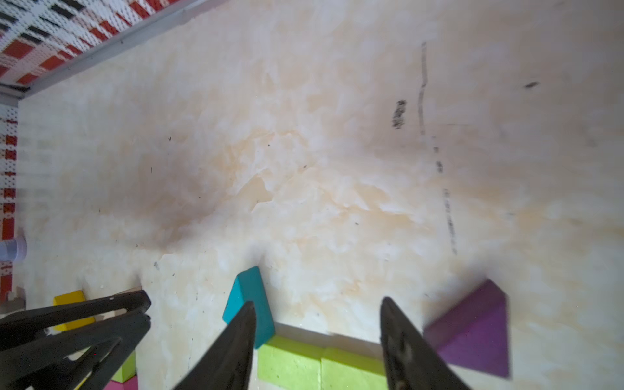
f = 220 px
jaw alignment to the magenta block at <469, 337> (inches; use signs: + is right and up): (3.4, -1.4)
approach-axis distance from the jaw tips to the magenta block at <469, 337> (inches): 0.6
